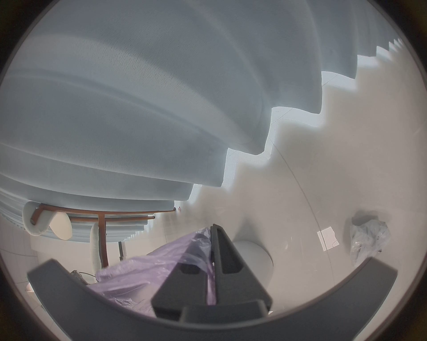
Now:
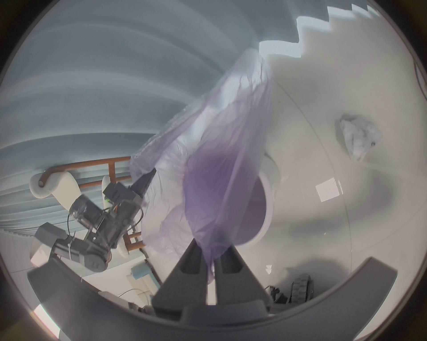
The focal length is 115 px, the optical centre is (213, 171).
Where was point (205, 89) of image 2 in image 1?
[202, 170]
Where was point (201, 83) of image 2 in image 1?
[197, 164]
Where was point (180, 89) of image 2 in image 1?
[168, 178]
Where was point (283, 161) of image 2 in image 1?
[280, 256]
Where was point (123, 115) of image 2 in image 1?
[110, 185]
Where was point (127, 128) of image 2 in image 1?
[115, 197]
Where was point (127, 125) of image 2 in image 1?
[115, 195]
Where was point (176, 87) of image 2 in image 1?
[163, 177]
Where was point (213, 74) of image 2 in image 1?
[214, 149]
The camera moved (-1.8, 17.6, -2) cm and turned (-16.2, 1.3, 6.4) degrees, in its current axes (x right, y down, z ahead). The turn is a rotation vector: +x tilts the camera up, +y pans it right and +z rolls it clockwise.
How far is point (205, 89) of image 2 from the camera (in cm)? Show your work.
Match in image 1: (202, 170)
Lens distortion: too large to triangulate
Estimated depth ≈ 32.4 cm
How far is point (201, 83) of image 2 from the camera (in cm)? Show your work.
Match in image 1: (197, 164)
Lens distortion: too large to triangulate
Estimated depth ≈ 30.2 cm
